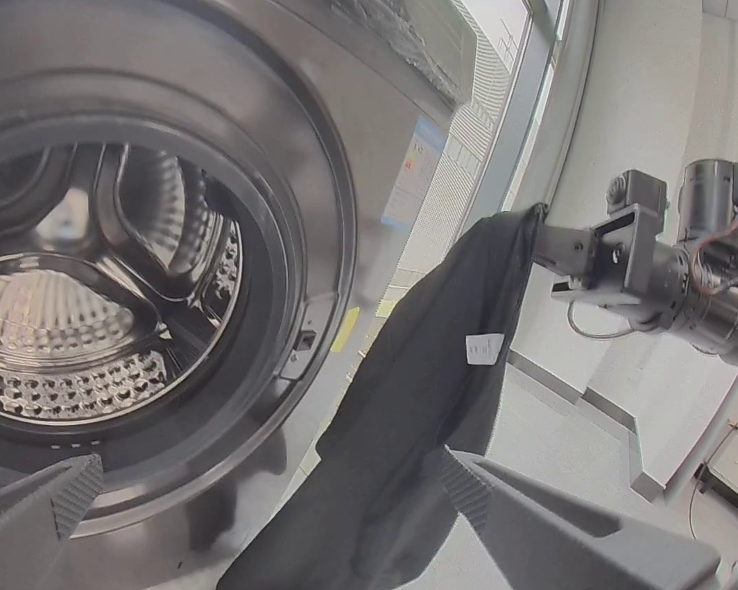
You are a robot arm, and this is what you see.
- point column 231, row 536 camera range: 17.1 in.
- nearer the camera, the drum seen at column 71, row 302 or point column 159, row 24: Point column 159, row 24.
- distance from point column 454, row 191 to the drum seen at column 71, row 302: 68.7 in.
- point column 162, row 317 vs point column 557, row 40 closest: Point column 162, row 317.
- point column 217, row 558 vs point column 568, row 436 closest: Point column 217, row 558.
